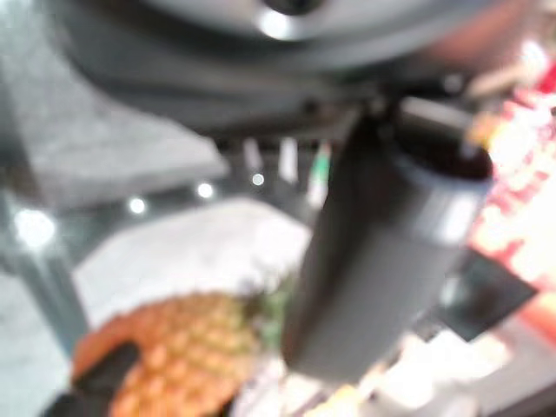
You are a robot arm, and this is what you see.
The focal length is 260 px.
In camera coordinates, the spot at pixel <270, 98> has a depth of 5.5cm.
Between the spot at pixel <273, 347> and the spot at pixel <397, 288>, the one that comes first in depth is the spot at pixel <397, 288>.
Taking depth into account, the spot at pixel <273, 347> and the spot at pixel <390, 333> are 7.3cm apart.
